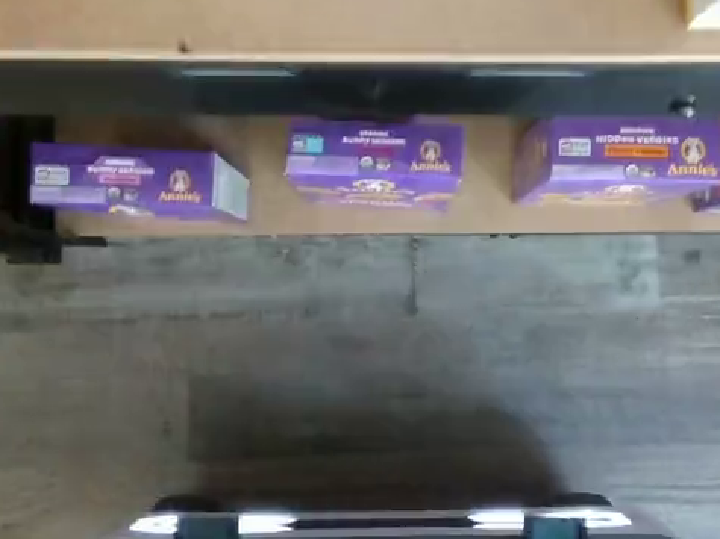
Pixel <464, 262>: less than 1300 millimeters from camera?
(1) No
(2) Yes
2
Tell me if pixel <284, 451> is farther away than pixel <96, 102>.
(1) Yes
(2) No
1
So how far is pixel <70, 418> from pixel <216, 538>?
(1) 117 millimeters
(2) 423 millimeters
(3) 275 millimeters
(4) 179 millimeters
2
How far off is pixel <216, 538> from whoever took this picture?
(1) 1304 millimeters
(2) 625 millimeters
2
